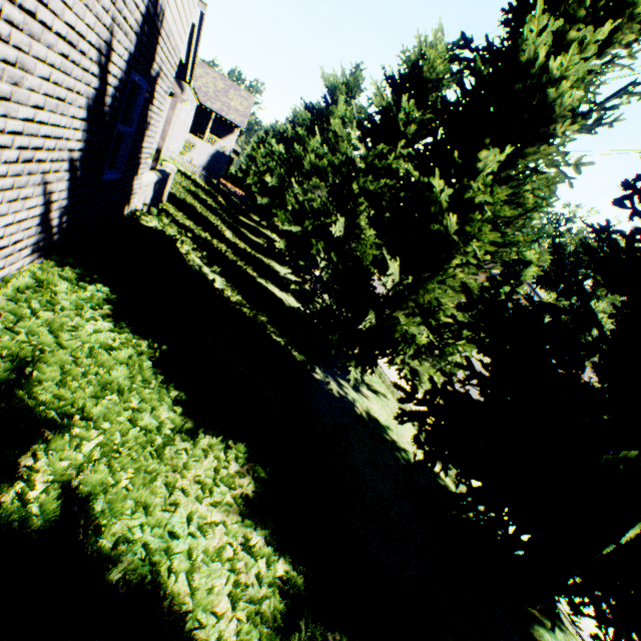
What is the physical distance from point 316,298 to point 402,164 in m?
6.71

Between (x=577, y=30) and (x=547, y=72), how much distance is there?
100 cm

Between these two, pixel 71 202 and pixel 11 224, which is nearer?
pixel 11 224

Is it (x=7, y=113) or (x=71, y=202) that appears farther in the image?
(x=71, y=202)

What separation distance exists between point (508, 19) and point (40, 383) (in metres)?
9.92

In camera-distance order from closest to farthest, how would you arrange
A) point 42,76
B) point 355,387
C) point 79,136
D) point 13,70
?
point 13,70
point 42,76
point 79,136
point 355,387

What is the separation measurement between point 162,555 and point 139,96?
20.9 ft

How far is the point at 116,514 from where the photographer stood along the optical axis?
2.05 meters

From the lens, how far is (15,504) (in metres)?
1.76

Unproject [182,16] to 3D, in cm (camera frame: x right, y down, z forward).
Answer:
(-250, -552, 582)

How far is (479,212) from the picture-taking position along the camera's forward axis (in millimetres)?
7094

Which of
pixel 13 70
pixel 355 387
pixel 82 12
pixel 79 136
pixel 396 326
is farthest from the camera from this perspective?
pixel 355 387

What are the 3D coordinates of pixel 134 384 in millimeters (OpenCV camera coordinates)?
(-1647, 564, 2842)

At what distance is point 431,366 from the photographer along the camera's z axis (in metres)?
7.74

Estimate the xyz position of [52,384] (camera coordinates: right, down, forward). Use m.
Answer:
(-1.87, 0.44, 2.24)

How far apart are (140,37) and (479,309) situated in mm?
5739

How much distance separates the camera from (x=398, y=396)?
30.9 feet

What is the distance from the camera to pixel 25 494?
5.59 ft

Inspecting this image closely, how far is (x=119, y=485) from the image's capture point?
2271 mm

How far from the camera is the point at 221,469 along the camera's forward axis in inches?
119

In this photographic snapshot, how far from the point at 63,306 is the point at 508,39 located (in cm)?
929

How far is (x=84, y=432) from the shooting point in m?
2.21
